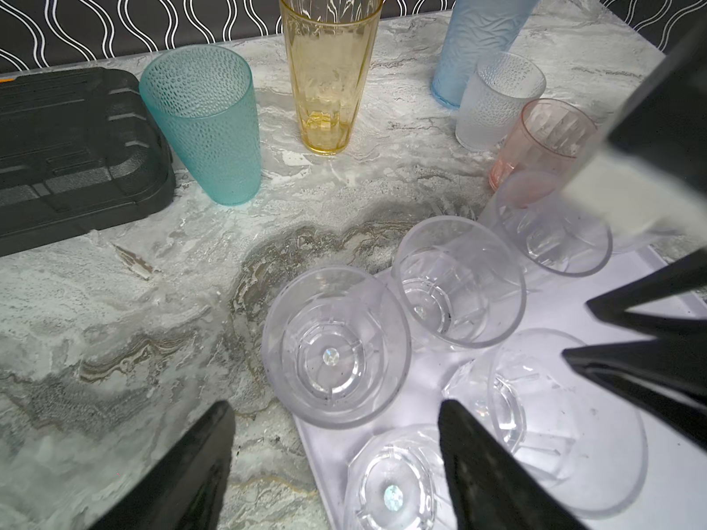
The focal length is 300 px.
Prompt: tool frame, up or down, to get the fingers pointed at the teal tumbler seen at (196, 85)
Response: Up

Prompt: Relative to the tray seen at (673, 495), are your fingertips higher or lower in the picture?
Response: Higher

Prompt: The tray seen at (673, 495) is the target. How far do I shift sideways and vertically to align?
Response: Right 24.8 cm and down 16.4 cm

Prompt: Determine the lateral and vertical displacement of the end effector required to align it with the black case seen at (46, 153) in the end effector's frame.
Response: Left 23.4 cm and up 4.5 cm

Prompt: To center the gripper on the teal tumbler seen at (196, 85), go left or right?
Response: Left

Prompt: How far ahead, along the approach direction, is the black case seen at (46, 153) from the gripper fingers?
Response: About 18.2 cm

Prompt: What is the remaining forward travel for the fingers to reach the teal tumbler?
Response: About 21.8 cm

